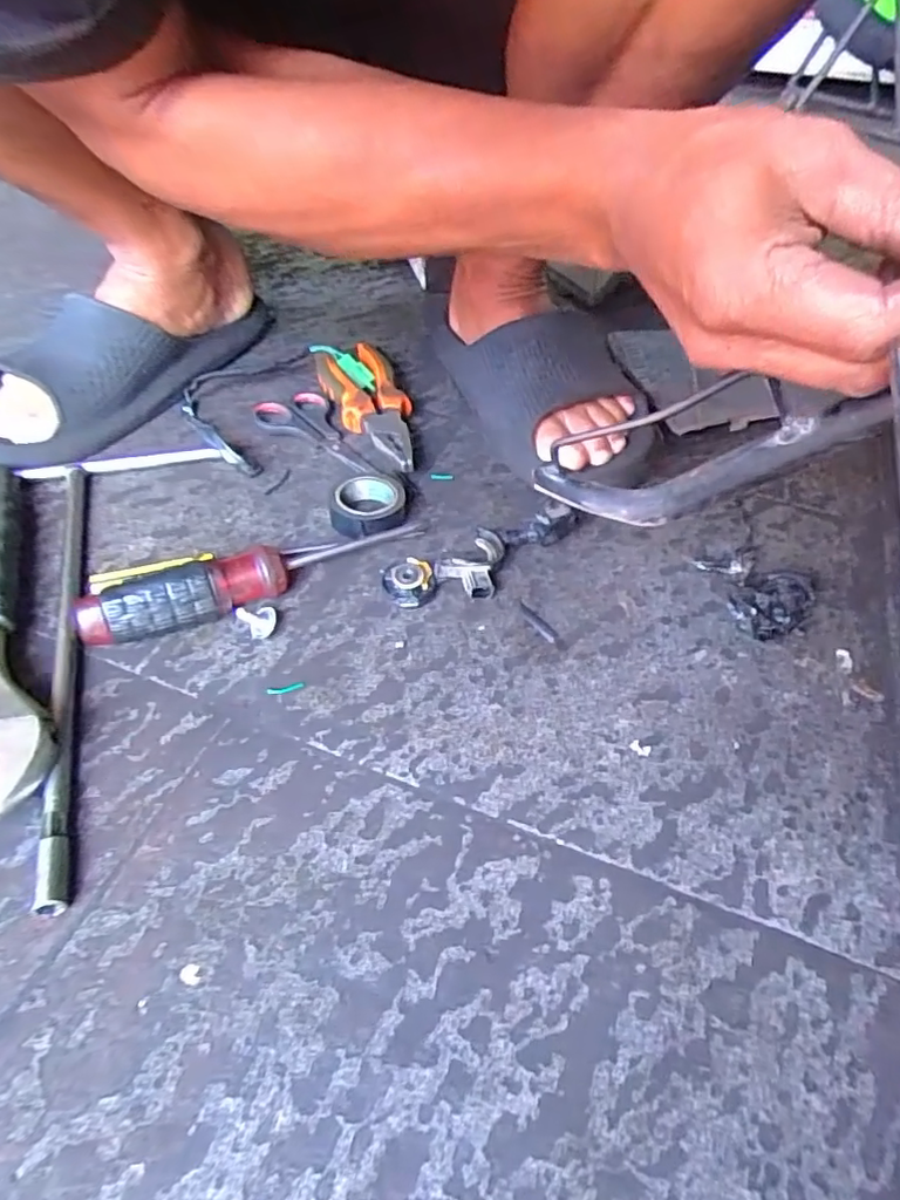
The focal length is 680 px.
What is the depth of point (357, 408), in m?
0.50
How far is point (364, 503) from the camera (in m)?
0.42
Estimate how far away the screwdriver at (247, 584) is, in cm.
36.8
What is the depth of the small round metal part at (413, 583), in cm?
38.3
